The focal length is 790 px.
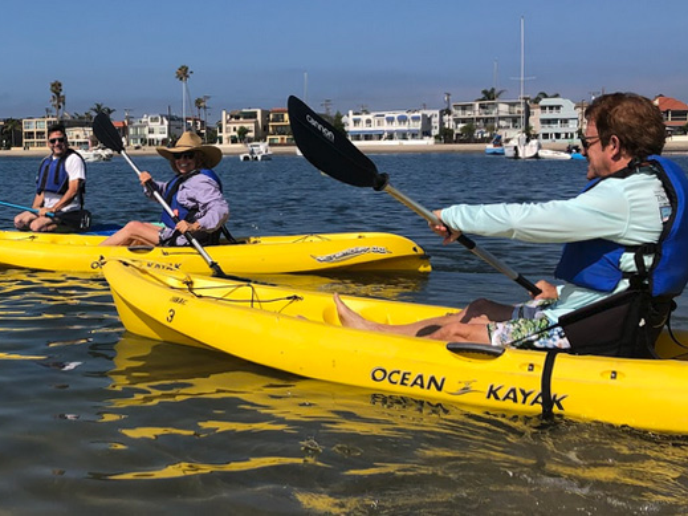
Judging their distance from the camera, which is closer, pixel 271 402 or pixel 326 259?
pixel 271 402

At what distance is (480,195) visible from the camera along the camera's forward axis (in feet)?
74.8

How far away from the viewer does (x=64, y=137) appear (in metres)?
9.37

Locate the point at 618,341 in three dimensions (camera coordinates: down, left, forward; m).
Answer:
(0.43, -1.40, 4.01)

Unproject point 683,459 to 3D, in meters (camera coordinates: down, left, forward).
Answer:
(0.93, -1.57, 3.62)

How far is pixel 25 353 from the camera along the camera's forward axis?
537cm

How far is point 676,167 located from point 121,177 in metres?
37.5

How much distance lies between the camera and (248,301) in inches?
230

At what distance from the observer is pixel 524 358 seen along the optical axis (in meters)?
4.06

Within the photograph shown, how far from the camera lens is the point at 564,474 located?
137 inches

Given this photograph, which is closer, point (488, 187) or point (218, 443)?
point (218, 443)

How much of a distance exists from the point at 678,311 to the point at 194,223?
4597mm

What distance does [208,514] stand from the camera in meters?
3.16

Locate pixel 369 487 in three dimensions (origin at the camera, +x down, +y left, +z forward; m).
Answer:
(0.98, -0.11, 3.37)

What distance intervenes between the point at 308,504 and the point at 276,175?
37695 mm

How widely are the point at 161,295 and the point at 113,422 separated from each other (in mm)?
1537

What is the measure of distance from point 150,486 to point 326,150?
2519mm

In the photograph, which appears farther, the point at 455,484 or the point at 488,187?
the point at 488,187

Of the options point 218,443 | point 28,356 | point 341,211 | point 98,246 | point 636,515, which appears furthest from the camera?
point 341,211

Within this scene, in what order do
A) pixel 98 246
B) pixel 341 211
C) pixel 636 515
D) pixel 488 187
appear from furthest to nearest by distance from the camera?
pixel 488 187, pixel 341 211, pixel 98 246, pixel 636 515

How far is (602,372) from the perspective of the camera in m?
3.90

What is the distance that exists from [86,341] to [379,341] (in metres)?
2.42

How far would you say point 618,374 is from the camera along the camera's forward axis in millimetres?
3871
